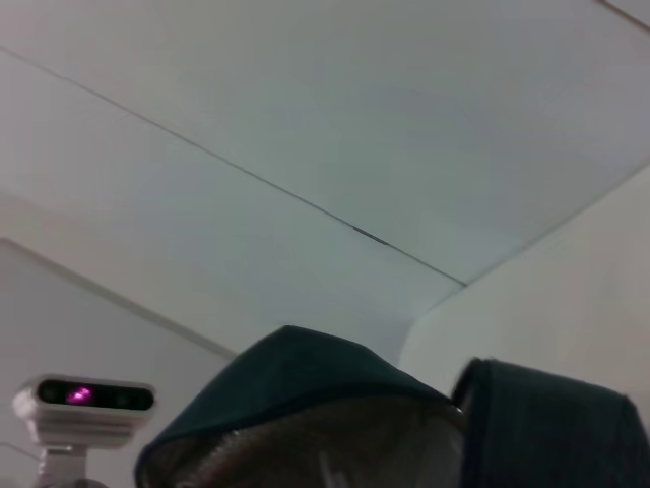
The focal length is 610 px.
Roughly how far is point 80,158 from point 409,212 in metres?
0.427

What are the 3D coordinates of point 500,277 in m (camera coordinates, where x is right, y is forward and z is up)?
(0.187, 0.686, -0.035)

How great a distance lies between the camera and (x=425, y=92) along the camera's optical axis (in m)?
0.509

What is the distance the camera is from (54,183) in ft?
2.883

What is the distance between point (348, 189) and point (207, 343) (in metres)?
0.796

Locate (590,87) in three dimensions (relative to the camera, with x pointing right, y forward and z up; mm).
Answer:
(190, 457, 116)

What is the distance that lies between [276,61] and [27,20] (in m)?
0.257

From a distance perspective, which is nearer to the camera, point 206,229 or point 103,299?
point 206,229

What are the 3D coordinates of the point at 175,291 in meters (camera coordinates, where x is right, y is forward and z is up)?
(-0.281, 1.106, -0.081)

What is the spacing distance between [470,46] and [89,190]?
1.962 ft

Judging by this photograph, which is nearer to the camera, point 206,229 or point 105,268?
point 206,229

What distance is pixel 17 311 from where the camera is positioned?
4.207ft

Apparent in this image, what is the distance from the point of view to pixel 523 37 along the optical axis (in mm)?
439

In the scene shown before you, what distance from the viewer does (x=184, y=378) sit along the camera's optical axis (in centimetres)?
134.7

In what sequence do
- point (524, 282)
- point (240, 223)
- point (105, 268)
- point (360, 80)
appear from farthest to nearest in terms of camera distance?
1. point (105, 268)
2. point (240, 223)
3. point (524, 282)
4. point (360, 80)

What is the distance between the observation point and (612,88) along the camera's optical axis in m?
0.452

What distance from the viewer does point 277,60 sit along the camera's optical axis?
0.530m

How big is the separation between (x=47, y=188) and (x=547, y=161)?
0.704 m

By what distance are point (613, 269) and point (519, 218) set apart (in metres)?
0.151

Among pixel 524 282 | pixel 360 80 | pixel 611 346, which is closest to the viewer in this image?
pixel 611 346

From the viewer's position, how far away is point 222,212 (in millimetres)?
780

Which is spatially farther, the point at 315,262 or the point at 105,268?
the point at 105,268

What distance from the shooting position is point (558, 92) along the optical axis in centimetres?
46.9
